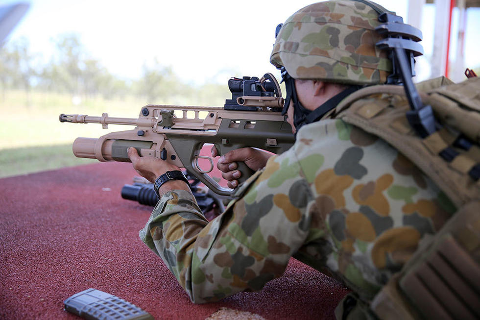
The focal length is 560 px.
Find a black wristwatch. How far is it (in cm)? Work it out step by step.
Position in the image: (168, 178)
Edge pixels: (153, 184), (183, 174)
Size in the image = √((183 − 153)² + (184 − 174)²) = 32 px
Real size ≈ 7.0 cm
Depth = focal length × real size ÷ size in the image = 560 × 7.0 ÷ 32 = 122.5 cm
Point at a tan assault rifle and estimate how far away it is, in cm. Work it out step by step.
Position in the image: (196, 130)
Edge pixels: (73, 146), (282, 118)
Size in the image = √((282 − 73)² + (146 − 118)²) = 211 px
Real size ≈ 53.1 cm
Depth = focal length × real size ÷ size in the image = 560 × 53.1 ÷ 211 = 140.9 cm
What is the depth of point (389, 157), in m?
0.883
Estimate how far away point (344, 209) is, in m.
0.886
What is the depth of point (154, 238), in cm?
110.4
